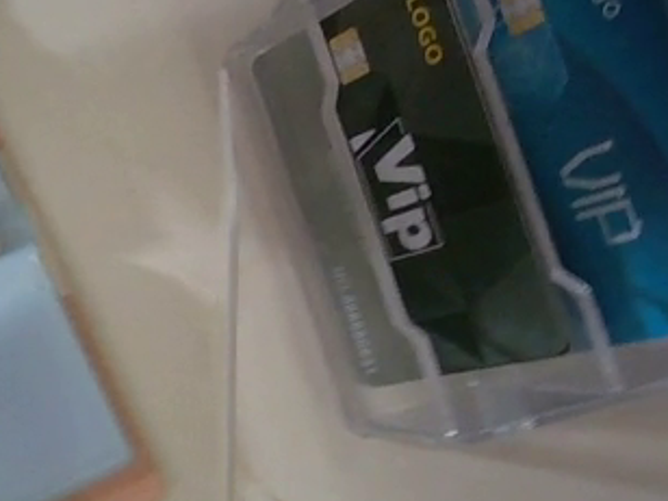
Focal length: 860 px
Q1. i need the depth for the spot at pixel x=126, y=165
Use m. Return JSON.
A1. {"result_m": 0.218}

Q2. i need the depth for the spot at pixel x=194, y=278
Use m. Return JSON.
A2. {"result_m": 0.219}

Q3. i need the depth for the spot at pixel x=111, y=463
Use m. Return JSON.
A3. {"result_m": 0.209}

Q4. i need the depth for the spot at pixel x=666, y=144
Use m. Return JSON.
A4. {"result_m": 0.174}

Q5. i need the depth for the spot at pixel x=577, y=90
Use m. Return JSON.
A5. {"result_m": 0.182}

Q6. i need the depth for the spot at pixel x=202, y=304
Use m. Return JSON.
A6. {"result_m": 0.218}

